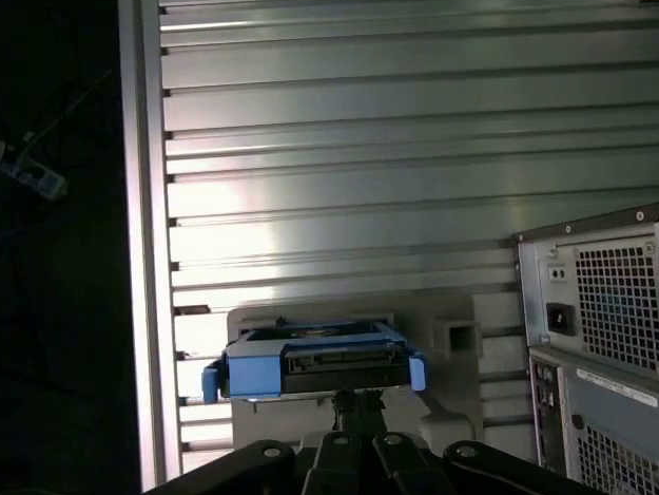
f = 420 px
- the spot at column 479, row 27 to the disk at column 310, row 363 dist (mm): 350
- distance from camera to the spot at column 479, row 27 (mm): 389
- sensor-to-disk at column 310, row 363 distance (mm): 218
